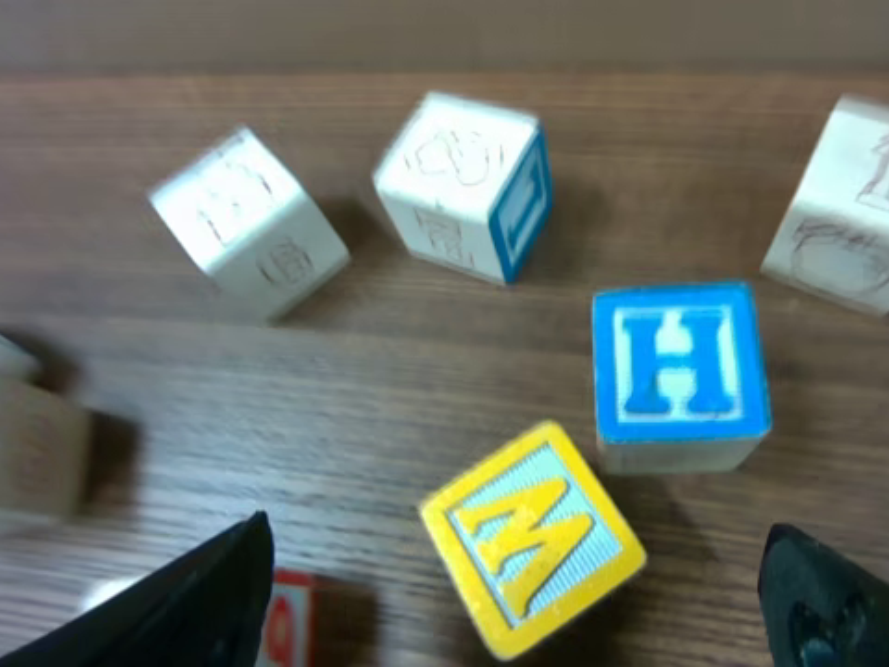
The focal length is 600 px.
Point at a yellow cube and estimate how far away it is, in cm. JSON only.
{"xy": [541, 549], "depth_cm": 10.8}
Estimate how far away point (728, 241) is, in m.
0.16
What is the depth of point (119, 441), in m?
0.16
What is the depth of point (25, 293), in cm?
18.8
